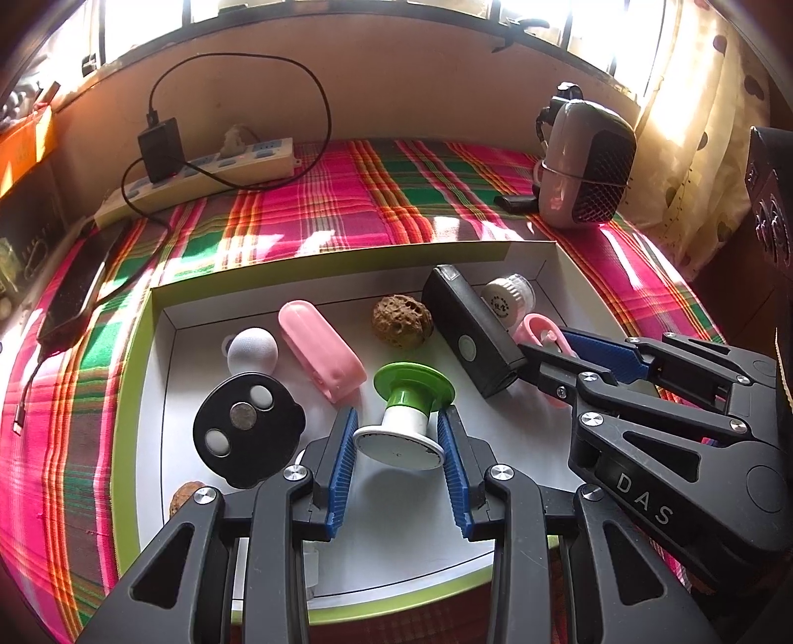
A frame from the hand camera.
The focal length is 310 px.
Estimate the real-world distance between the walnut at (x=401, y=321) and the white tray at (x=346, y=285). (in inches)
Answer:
1.7 in
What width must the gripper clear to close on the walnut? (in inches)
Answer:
1.1 in
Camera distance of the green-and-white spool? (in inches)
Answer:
4.1 in
